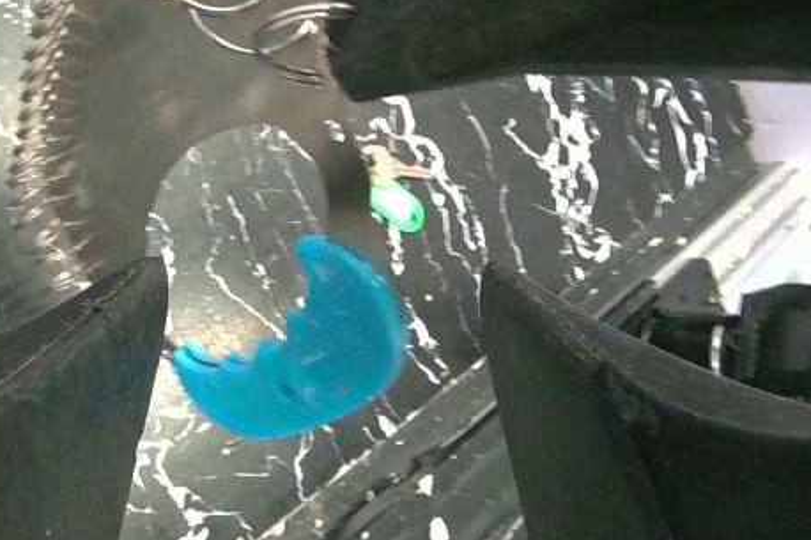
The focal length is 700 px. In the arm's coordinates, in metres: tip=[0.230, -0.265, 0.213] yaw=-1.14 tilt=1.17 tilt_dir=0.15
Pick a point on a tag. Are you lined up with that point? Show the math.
Tag: pixel (392, 199)
Going straight down, the gripper lands at: (85, 309)
Gap right in the picture: about 0.165 m
Gap up in the picture: about 0.069 m
Picture right, in the arm's axes = (cos(yaw), sin(yaw)) = (cos(-1.14), sin(-1.14)) = (0.418, -0.909)
Picture up, in the arm's axes = (-sin(yaw), cos(yaw)) = (0.909, 0.418)
Move = gap right * picture right + gap up * picture up = 0.165 * (0.418, -0.909) + 0.069 * (0.909, 0.418) = (0.132, -0.121) m
Goal = tip + move = (0.230, -0.265) + (0.132, -0.121) = (0.362, -0.386) m
Distance to move = sqrt(0.132^2 + (-0.121)^2) = 0.179 m
Lined up (within 0.02 m)? 0.179 >= 0.02, so no
